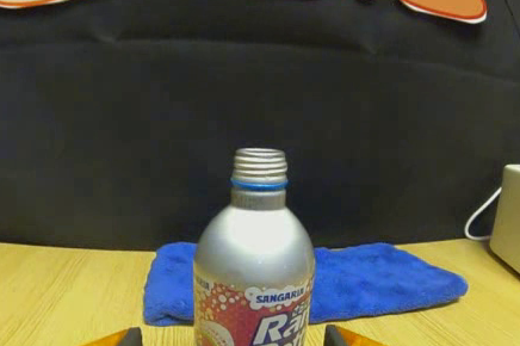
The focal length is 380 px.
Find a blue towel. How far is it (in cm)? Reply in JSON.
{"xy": [377, 279], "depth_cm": 36.3}
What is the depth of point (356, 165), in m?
0.478
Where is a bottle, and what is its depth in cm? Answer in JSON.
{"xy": [255, 261], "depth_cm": 14.8}
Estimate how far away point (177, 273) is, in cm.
35.0
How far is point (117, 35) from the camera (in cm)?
41.1
